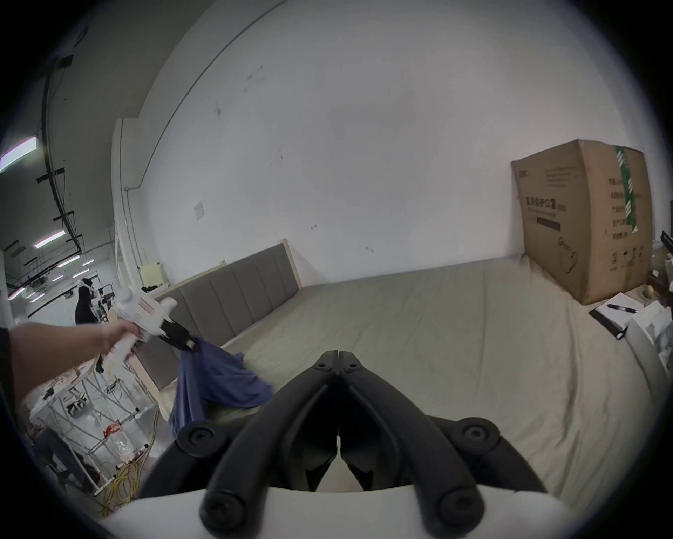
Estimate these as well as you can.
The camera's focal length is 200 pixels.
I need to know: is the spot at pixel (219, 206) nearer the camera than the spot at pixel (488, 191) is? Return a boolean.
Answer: False
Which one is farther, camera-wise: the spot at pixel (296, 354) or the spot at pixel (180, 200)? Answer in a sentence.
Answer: The spot at pixel (180, 200) is more distant.
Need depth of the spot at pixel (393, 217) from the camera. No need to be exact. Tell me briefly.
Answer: 1072 mm, roughly.
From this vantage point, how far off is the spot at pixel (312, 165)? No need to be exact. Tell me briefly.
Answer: Looks like 1155 mm.
